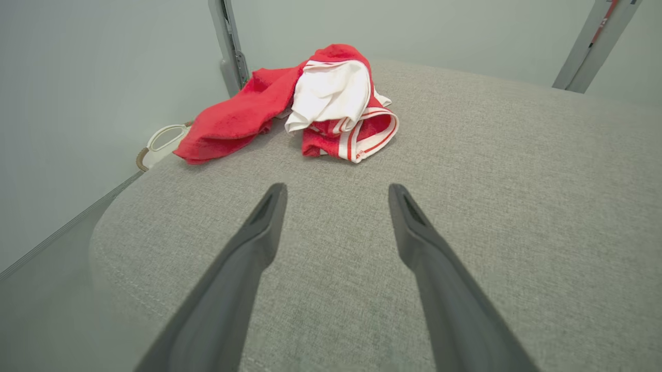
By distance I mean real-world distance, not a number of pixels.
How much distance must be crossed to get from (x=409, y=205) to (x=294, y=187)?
0.14 m

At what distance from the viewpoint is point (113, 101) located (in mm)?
545

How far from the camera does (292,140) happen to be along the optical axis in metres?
0.26

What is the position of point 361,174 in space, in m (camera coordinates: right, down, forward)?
(0.026, -0.003, 0.226)

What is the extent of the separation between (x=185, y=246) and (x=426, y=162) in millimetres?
217

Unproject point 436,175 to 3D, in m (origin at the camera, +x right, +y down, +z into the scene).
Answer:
(0.092, -0.001, 0.220)

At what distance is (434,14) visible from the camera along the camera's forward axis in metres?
0.61

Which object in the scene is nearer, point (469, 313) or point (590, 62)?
point (469, 313)

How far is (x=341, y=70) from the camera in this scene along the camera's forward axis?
9.93 inches

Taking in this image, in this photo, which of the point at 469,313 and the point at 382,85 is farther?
the point at 382,85

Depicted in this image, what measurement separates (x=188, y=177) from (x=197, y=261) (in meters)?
0.09

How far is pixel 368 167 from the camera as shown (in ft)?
0.76

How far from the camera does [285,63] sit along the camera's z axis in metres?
0.87

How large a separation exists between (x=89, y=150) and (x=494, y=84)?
78.7 cm

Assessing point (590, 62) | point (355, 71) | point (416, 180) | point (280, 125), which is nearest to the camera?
point (416, 180)

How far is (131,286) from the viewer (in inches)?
7.03

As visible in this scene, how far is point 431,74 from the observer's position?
389 millimetres

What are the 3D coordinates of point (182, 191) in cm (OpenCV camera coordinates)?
(-13.9, 1.3, 23.0)

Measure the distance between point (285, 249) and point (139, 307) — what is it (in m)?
0.11

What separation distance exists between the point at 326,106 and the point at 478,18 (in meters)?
0.59

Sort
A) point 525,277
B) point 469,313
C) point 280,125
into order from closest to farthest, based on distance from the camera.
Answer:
point 469,313 < point 525,277 < point 280,125

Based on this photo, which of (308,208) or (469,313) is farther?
(308,208)

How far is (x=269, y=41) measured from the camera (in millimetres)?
843
